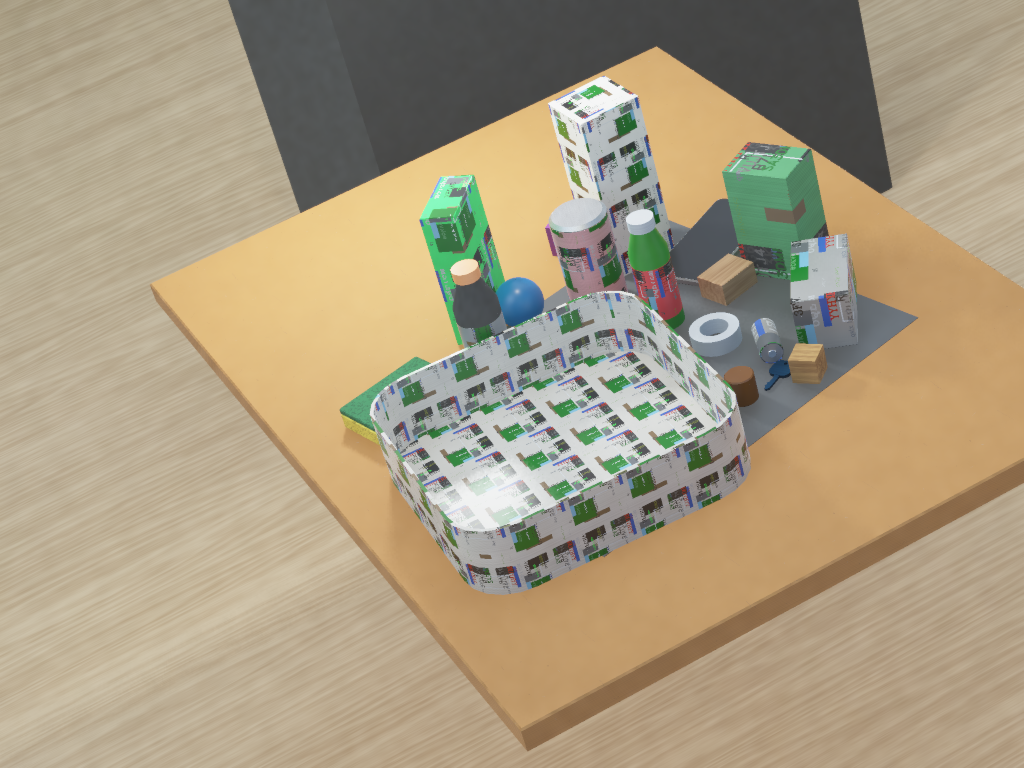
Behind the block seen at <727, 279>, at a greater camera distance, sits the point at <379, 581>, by 0.88 m.
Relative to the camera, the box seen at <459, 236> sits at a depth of 2.78 m.
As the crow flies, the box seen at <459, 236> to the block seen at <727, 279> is 0.30 m.
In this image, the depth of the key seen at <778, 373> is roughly 2.67 m.
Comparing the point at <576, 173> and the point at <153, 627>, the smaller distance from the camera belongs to the point at <576, 173>.
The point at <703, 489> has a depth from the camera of 2.52 m.
